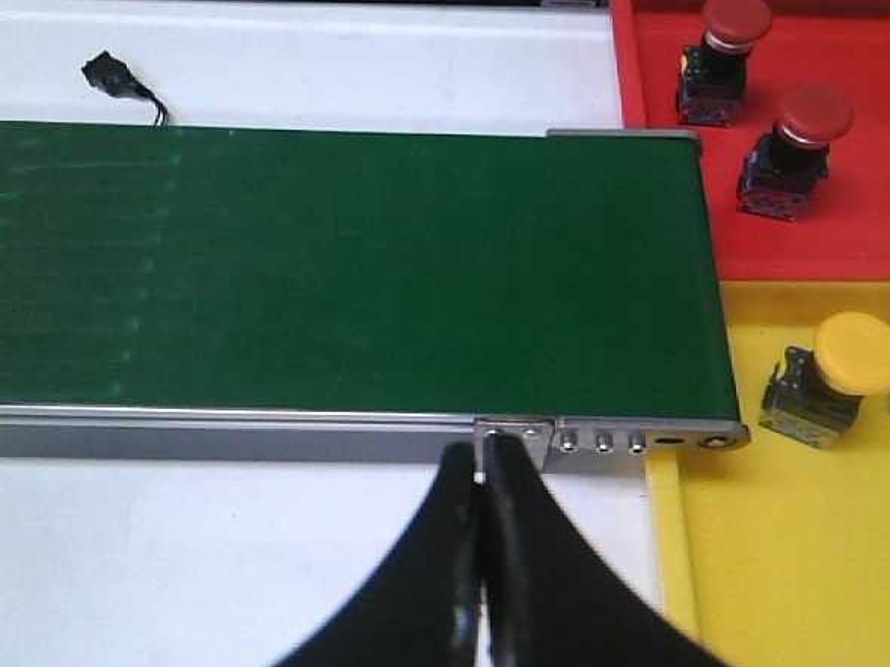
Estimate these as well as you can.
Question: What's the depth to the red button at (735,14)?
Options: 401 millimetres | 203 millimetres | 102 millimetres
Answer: 401 millimetres

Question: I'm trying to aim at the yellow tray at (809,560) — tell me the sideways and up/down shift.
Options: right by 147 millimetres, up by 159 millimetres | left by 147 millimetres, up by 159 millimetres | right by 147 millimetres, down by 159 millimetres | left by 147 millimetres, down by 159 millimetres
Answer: right by 147 millimetres, down by 159 millimetres

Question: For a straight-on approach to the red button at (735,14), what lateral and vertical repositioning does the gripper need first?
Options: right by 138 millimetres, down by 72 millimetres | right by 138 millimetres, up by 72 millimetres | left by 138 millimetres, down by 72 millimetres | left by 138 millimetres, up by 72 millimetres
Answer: right by 138 millimetres, up by 72 millimetres

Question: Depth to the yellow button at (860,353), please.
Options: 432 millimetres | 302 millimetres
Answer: 302 millimetres

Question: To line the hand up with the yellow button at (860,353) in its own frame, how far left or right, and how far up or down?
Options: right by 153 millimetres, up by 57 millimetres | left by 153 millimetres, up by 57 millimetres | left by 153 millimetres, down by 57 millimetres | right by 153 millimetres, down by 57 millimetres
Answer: right by 153 millimetres, down by 57 millimetres

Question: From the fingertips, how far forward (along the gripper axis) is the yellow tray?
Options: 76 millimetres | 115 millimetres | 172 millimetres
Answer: 172 millimetres

